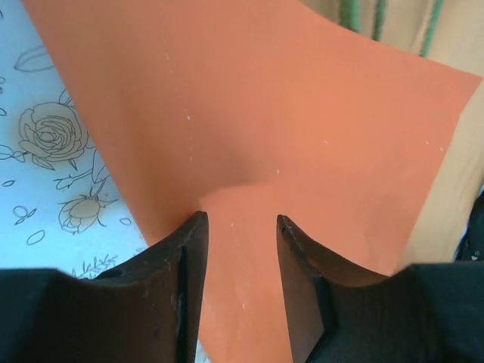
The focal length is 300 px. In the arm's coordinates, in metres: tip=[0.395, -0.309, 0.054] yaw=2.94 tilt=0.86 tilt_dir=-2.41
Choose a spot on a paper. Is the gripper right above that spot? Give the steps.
Paper: pixel (249, 113)
Spot straight below the gripper: (210, 203)
Gap right in the picture ~ 0.024 m
Gap up in the picture ~ 0.053 m
Picture right, in the arm's axes = (cos(yaw), sin(yaw)) = (cos(2.94), sin(2.94)) = (-0.980, 0.200)
Picture up, in the arm's axes = (-sin(yaw), cos(yaw)) = (-0.200, -0.980)
Move = gap right * picture right + gap up * picture up = 0.024 * (-0.980, 0.200) + 0.053 * (-0.200, -0.980) = (-0.034, -0.047) m
Target = tip + move = (0.395, -0.309) + (-0.034, -0.047) = (0.361, -0.356) m
Length of the move = sqrt((-0.034)**2 + (-0.047)**2) = 0.058 m
Lined up (within 0.02 m)? 0.058 >= 0.02, so no
